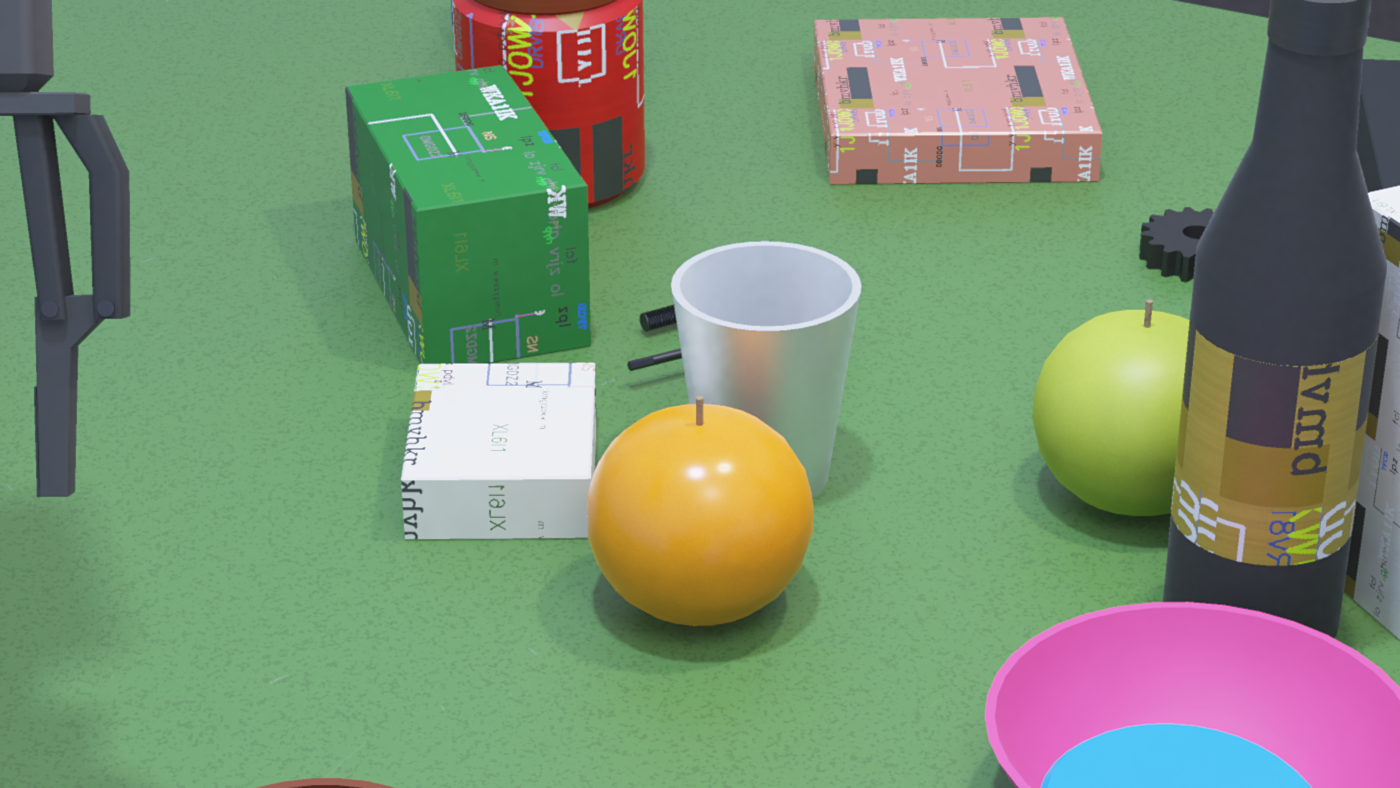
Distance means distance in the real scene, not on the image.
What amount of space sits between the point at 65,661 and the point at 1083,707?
0.338 meters

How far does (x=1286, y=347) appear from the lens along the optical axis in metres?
0.897

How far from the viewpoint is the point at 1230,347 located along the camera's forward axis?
90.6 cm

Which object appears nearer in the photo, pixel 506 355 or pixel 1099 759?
pixel 1099 759

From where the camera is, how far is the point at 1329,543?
0.940 metres

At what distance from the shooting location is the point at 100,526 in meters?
1.033

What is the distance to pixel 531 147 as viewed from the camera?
1139 mm

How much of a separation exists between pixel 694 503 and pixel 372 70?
0.512 metres

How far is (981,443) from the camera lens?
1.082 metres

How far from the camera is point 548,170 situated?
112.1 cm

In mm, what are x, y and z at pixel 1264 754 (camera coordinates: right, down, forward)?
(139, 89, 706)

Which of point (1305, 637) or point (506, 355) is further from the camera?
point (506, 355)

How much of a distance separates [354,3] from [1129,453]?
0.604 metres

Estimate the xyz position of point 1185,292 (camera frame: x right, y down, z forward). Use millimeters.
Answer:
(201, -42, 1187)

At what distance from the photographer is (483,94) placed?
1.184 m

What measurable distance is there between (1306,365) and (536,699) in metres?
0.271

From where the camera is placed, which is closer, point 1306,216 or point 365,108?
point 1306,216

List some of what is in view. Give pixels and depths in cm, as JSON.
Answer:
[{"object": "cup", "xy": [771, 358], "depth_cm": 100.1}]
